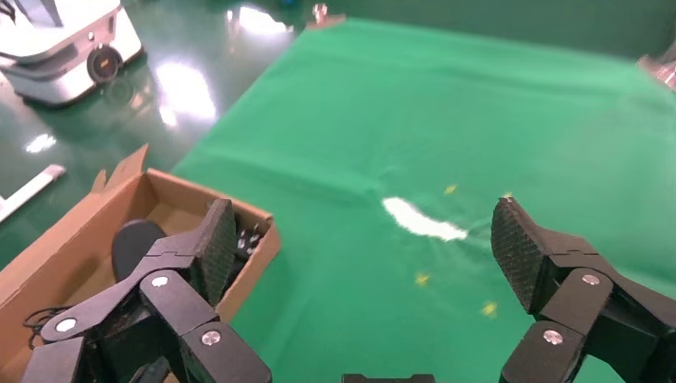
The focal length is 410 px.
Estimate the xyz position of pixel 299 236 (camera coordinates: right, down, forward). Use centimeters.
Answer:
(-4.2, 5.0, 45.7)

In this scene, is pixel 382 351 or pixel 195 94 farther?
pixel 195 94

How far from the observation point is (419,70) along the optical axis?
641mm

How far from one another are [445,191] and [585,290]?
1.270 ft

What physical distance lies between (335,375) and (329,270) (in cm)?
10.4

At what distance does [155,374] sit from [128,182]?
0.230m

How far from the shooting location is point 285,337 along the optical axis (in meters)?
0.384

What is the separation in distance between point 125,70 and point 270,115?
190.7cm

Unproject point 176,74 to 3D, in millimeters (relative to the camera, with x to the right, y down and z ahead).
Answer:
(-816, -592, 2076)

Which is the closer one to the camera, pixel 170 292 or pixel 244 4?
pixel 170 292

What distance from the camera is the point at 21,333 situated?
40.2cm

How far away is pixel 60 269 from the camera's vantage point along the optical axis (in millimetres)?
428

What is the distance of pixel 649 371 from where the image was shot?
98mm

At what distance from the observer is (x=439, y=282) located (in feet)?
1.342

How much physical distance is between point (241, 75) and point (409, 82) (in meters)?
1.579

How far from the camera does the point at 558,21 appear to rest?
2.139 m

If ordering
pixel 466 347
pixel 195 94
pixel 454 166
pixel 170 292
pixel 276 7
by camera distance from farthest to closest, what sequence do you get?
pixel 276 7 > pixel 195 94 > pixel 454 166 > pixel 466 347 > pixel 170 292

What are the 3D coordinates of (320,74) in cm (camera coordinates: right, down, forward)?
(-2.8, -18.6, 65.3)

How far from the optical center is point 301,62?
2.227 ft

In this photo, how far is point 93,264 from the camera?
457 mm

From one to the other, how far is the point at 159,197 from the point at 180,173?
43 millimetres

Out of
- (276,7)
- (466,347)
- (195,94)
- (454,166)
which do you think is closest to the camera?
(466,347)

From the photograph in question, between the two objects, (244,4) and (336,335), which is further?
(244,4)
